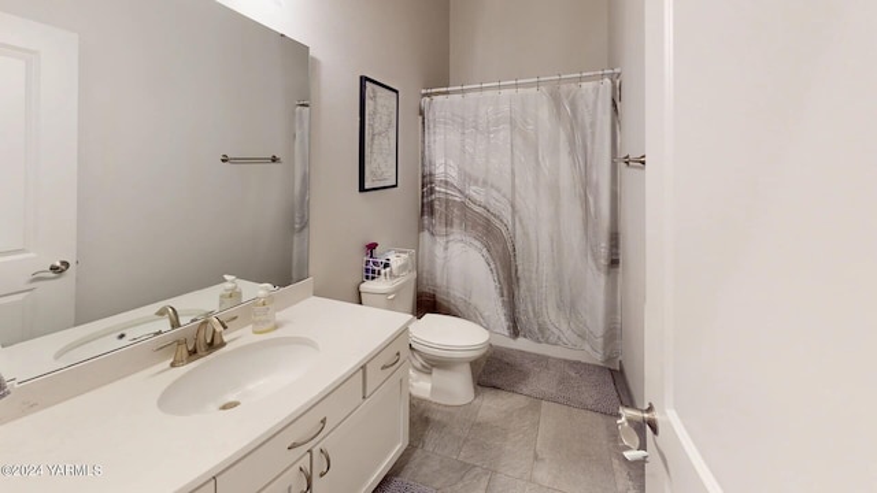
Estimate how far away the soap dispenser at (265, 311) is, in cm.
135.4
